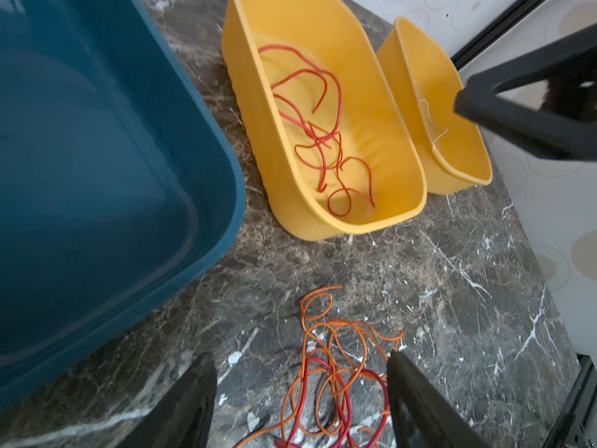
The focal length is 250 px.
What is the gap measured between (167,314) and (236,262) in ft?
0.182

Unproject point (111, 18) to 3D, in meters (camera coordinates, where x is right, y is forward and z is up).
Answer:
(-0.116, 0.157, 0.120)

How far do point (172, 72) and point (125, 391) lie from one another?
16.9cm

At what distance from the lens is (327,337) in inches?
8.50

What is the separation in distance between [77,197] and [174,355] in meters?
0.107

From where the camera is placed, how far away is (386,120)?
273 millimetres

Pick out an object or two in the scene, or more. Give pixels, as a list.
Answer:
- thin white wire [440, 136]

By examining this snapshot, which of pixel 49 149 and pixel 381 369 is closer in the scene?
pixel 49 149

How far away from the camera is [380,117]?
278 millimetres

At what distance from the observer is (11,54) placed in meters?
0.157

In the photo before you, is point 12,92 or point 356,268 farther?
point 356,268

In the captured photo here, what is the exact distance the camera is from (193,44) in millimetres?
236

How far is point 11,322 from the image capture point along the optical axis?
0.125m

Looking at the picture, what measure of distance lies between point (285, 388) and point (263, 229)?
115 millimetres

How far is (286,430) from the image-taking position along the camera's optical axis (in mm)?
177

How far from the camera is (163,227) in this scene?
0.170 metres

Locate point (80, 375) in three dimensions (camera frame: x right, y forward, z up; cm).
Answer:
(-11.5, 13.4, -7.5)
